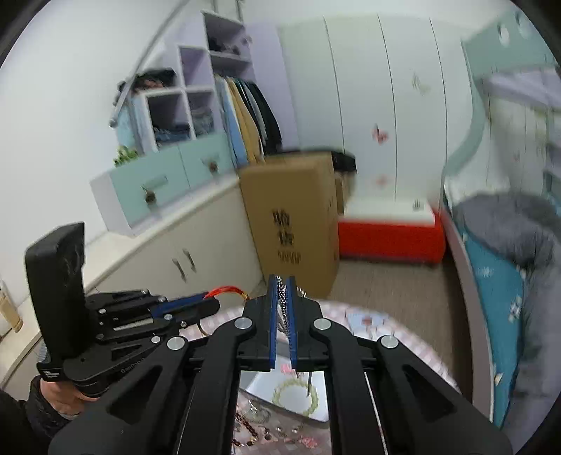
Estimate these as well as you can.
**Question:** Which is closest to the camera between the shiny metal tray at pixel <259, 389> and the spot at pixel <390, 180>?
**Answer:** shiny metal tray at pixel <259, 389>

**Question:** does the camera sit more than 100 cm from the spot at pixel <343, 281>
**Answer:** yes

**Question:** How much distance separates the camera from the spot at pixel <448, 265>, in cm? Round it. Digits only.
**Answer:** 122

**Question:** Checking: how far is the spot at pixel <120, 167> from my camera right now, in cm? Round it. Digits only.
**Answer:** 64

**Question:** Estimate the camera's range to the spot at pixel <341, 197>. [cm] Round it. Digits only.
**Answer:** 134

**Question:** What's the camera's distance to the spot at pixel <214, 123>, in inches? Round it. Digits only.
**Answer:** 44

